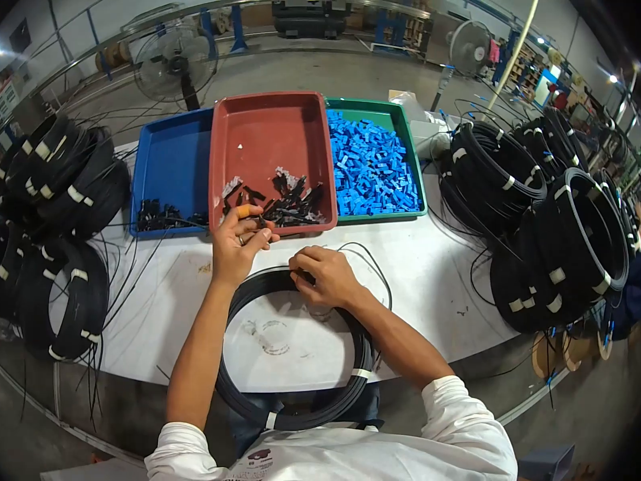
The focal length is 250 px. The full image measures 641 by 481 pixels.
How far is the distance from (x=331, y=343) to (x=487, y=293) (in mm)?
390

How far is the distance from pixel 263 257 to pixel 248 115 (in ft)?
1.173

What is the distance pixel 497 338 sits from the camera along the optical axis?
424 mm

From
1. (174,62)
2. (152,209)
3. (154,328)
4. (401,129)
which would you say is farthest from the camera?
(174,62)

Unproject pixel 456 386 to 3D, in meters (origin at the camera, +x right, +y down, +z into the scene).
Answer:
(0.222, 0.229, 0.299)

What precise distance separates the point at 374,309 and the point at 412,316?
0.130 meters

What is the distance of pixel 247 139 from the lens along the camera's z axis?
54.1 cm

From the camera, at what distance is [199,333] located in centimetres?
30.7

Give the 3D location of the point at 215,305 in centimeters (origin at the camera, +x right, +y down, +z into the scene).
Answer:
(-15.2, 9.5, 32.7)

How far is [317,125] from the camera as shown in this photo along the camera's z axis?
22.32 inches

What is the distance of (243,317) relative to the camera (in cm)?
42.9

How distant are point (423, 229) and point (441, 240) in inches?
2.07

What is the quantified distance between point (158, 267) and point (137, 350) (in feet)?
0.634

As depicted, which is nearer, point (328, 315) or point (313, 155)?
point (328, 315)

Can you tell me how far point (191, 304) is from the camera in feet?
1.408

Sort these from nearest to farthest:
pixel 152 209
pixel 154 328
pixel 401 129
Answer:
1. pixel 154 328
2. pixel 152 209
3. pixel 401 129

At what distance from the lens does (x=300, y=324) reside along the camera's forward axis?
1.440 feet

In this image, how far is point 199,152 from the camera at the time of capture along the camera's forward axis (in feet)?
1.812

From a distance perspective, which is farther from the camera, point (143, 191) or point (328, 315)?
point (143, 191)

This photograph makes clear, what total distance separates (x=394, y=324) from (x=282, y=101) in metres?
0.571

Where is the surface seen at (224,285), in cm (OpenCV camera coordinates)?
(-13.9, 6.5, 33.6)

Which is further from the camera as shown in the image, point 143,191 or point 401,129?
point 401,129

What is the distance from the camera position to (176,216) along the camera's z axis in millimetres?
500
